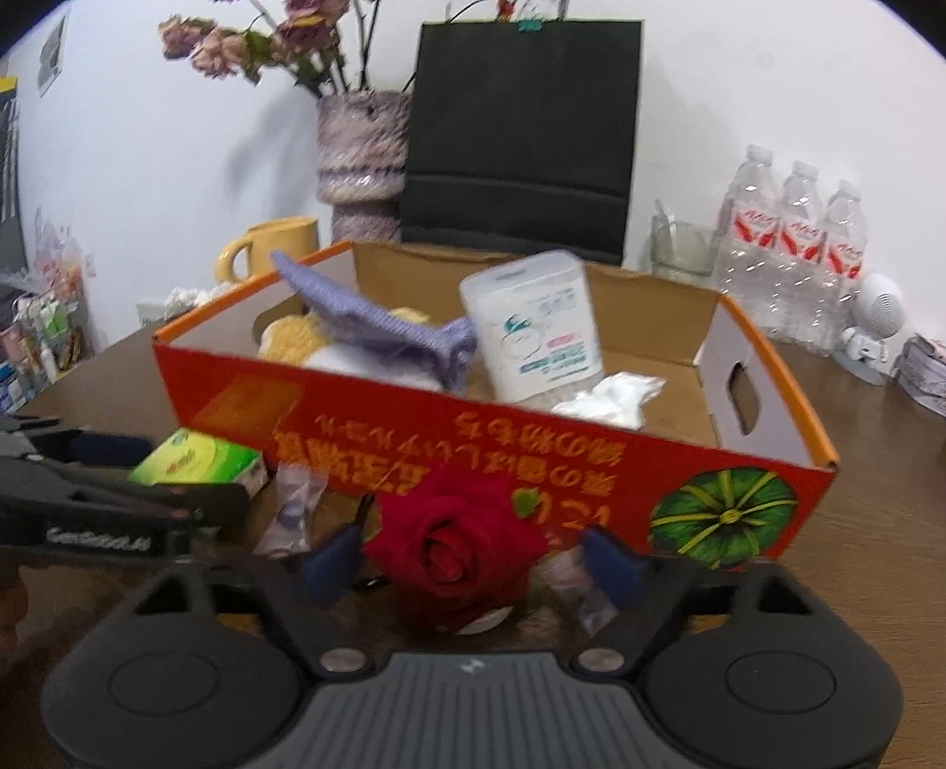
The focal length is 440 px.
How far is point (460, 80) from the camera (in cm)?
36.6
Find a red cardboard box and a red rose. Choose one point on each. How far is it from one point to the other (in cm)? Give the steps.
Red cardboard box: at (731, 463), depth ≈ 13.2 cm
Red rose: at (454, 551), depth ≈ 13.0 cm
Offset in the image plane ≈ 9.7 cm
Depth offset = 13.2 − 13.0 = 0.2 cm
Distance = √(offset in the image plane² + depth offset²) = √(9.7² + 0.2²) = 9.7 cm
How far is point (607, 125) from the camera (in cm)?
34.0
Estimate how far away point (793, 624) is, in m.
0.05
